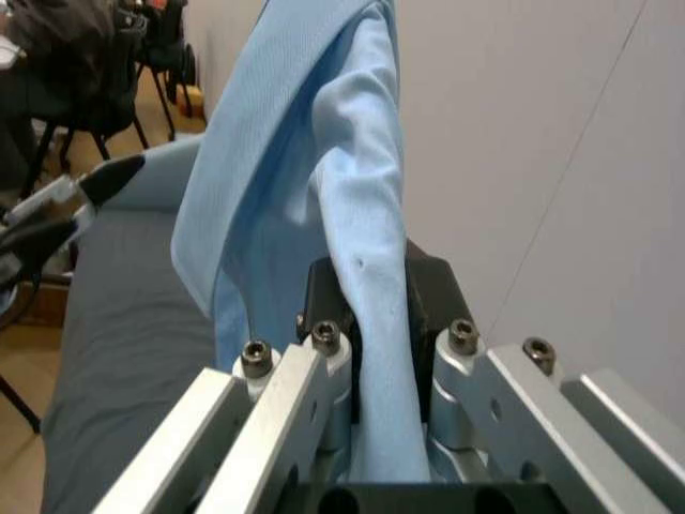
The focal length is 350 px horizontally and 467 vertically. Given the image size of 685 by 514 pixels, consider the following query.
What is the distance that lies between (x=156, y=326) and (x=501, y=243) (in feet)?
3.171

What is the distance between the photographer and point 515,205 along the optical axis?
22.43 inches

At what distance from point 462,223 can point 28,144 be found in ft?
7.460

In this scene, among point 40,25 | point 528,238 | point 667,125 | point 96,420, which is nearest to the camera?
point 667,125

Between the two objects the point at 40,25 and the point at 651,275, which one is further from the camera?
the point at 40,25

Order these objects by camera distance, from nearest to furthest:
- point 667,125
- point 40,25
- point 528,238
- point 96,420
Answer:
point 667,125, point 528,238, point 96,420, point 40,25

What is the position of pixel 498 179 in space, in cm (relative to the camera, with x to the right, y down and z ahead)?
(27.7, -10.4, 59.6)

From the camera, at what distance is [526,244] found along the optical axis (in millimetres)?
556

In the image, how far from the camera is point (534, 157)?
536 mm

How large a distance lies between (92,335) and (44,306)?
67.7 centimetres

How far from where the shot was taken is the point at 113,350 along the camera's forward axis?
968mm

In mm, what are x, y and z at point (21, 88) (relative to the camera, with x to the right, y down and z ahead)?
(-1502, -613, 1643)

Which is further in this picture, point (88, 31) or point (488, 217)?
point (88, 31)

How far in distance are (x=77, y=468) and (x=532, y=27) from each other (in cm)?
109.8

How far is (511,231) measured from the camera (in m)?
0.578

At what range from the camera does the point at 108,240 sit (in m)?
1.273

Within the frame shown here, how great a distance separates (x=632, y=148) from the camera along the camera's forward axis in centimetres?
42.5

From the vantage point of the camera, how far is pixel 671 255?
39.5 centimetres

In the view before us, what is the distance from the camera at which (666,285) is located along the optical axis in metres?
0.399

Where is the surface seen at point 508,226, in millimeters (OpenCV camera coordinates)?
(289, -42, 582)

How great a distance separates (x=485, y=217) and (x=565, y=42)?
229 millimetres

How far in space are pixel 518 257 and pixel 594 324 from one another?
5.27 inches

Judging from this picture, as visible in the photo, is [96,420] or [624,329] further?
[96,420]
